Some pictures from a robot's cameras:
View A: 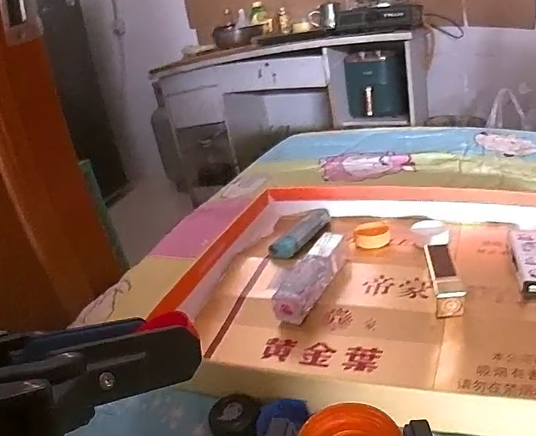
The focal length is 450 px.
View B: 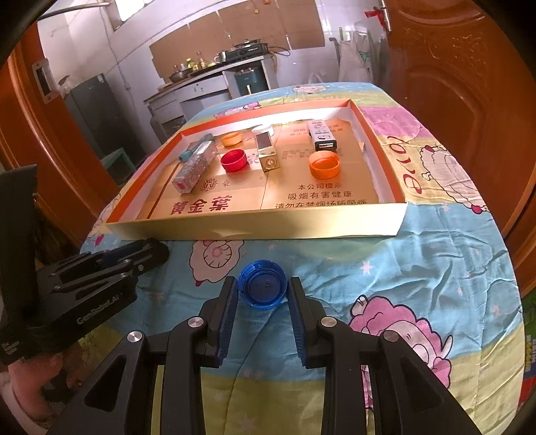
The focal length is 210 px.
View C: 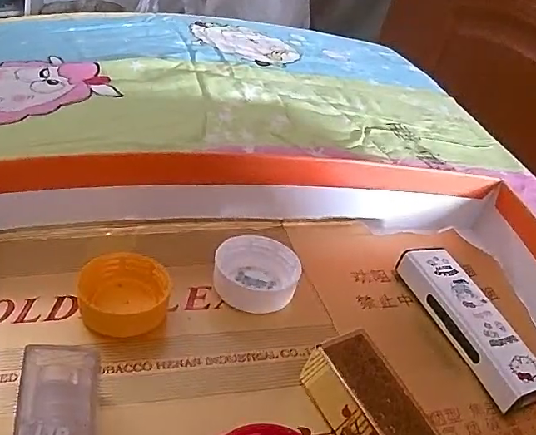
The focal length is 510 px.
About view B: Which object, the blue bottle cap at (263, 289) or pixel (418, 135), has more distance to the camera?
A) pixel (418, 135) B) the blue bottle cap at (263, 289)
A
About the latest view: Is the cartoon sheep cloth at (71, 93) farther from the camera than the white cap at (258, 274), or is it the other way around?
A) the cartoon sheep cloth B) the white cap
A
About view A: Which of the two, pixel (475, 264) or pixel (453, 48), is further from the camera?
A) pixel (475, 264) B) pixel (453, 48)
B
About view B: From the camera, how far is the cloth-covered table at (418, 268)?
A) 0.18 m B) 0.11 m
B
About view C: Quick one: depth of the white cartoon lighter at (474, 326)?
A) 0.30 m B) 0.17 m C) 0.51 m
B
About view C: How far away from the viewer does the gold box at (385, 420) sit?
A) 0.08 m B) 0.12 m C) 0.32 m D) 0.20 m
B
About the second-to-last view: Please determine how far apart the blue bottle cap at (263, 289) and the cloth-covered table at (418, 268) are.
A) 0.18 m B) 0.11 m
B
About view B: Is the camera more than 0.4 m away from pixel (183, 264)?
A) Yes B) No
B
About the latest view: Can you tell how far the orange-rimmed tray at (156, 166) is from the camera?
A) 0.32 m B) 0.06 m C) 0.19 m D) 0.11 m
C
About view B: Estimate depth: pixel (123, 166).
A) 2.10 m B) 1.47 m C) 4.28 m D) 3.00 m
A
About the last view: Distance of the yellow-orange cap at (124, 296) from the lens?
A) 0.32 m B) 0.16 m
B
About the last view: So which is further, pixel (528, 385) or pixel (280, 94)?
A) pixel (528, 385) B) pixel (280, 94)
B
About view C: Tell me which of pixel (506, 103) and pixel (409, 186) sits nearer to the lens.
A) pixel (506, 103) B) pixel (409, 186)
B
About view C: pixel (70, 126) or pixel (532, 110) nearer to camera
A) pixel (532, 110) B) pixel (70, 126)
B
